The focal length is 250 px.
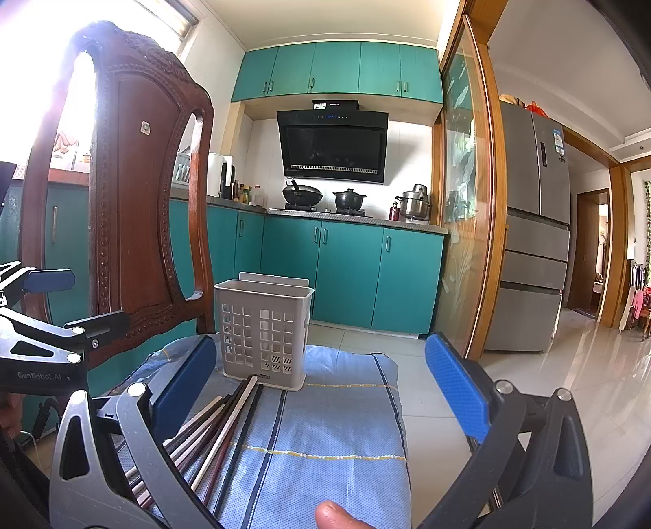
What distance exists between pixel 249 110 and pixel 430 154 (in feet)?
5.706

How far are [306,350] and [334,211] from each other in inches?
66.81

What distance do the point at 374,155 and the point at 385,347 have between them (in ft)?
4.803

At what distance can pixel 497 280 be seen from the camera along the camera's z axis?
40.69 inches

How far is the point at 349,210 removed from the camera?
187.1 cm

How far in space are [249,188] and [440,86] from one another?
1932mm

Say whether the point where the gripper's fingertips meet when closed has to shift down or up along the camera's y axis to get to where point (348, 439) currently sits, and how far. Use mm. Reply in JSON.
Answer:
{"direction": "down", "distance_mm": 179}

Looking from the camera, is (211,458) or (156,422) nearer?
(156,422)

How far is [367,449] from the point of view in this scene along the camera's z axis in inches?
9.23

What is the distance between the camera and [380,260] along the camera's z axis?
1.635m

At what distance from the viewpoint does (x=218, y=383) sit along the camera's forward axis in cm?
33.9

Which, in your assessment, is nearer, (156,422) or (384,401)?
(156,422)

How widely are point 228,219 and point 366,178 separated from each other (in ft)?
4.137

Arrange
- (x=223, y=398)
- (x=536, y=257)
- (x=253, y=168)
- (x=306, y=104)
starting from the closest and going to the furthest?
(x=223, y=398) < (x=536, y=257) < (x=306, y=104) < (x=253, y=168)

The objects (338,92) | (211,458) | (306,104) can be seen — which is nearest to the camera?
(211,458)

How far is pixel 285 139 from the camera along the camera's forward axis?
1.932 meters

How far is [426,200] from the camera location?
1.879m

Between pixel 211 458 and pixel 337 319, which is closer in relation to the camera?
pixel 211 458

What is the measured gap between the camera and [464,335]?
1025 millimetres

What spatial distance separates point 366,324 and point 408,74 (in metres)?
1.989

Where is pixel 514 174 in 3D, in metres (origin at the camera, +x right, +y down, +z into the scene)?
(1.281, -0.596, 1.225)

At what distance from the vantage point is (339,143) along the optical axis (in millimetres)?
1877

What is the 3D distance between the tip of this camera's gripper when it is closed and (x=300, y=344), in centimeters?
23.7

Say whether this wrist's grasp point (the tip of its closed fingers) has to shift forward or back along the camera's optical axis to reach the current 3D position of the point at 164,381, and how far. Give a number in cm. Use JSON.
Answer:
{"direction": "back", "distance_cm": 5.7}

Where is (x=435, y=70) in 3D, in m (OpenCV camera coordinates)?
(0.935, -1.594, 1.443)

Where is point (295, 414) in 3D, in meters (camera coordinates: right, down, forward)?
(-0.037, 0.206, 0.298)

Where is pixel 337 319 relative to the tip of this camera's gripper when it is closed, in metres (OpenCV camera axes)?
(0.106, 0.355, 1.611)
